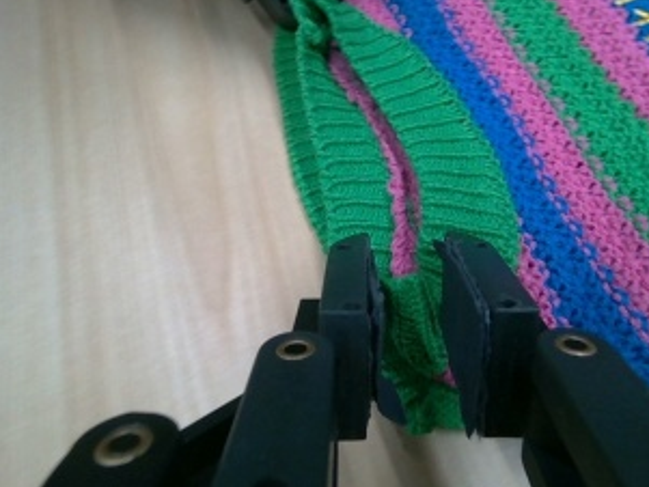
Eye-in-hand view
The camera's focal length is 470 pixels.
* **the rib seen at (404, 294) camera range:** 0.097 m.
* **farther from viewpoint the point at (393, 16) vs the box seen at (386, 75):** Not in frame.
